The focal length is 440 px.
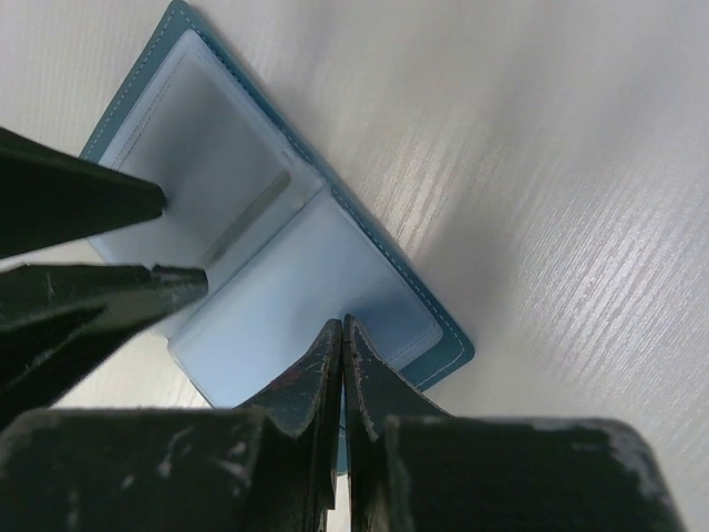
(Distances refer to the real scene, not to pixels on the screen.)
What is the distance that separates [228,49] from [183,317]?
0.333ft

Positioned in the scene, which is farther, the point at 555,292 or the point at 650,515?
the point at 555,292

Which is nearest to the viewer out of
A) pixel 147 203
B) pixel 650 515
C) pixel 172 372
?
pixel 650 515

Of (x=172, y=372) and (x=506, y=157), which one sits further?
(x=172, y=372)

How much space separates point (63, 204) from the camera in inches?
5.27

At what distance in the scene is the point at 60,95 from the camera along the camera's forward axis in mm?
180

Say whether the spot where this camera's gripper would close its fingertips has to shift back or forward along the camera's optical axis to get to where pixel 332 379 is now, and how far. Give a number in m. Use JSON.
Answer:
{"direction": "back", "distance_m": 0.054}

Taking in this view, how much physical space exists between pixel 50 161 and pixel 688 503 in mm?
212

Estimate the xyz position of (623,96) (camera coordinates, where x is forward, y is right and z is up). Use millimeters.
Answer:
(114, 72, 46)

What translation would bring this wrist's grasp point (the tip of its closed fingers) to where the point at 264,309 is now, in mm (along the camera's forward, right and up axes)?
(8, -29, 6)

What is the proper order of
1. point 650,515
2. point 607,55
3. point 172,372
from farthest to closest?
point 172,372 → point 607,55 → point 650,515

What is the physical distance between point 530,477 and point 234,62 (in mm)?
157

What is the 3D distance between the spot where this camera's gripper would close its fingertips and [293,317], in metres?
0.019

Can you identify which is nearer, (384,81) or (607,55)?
(607,55)

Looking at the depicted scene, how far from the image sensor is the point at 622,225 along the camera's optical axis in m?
0.121

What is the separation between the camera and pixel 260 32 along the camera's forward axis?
0.475 feet

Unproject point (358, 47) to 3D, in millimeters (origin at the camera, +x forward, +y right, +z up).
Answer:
(135, 1, 70)

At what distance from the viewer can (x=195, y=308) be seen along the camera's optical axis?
0.169 meters

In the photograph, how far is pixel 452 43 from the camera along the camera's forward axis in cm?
12.6

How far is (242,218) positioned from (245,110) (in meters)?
0.036

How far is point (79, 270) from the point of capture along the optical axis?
4.24 inches

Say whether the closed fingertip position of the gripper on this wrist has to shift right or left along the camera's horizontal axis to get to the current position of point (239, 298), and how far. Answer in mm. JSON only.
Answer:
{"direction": "left", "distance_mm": 38}

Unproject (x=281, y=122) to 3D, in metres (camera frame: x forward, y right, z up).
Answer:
(0.147, -0.025, 0.050)

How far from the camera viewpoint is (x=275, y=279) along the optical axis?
0.153m

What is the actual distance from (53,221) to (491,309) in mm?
142

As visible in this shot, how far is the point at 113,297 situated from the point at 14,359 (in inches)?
1.05

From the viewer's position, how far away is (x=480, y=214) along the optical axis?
133 mm
